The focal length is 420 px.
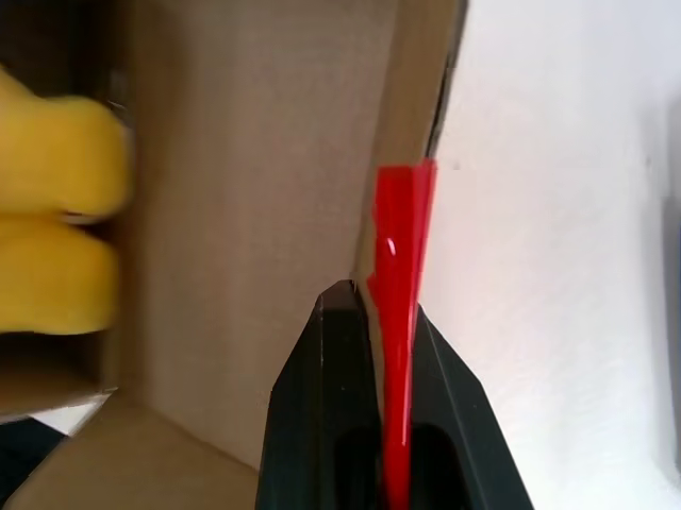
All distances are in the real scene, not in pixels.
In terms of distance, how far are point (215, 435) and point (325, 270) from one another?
2.90 inches

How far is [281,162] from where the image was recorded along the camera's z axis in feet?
0.44

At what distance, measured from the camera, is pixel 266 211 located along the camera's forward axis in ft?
0.45

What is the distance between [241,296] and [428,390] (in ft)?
0.30

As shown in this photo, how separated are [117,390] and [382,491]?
0.14 metres

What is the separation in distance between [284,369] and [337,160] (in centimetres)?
7.6

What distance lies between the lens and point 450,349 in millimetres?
71

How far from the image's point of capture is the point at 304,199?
0.434 ft

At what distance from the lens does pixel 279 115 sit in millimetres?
133

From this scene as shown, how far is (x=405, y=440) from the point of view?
58 mm

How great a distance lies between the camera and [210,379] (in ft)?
0.49

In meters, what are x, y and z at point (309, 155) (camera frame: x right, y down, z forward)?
(-0.007, -0.030, 0.130)

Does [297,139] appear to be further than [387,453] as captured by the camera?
Yes

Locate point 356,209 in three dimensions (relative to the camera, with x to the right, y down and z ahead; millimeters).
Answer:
(7, -12, 125)

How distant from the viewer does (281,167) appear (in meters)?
0.13

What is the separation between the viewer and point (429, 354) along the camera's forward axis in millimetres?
68

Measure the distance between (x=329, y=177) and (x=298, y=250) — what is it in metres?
0.03

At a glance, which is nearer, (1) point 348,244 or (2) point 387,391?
(2) point 387,391

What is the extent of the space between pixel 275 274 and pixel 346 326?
70 mm

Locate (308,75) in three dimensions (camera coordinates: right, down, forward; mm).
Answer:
(-7, -53, 128)

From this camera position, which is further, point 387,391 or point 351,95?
point 351,95
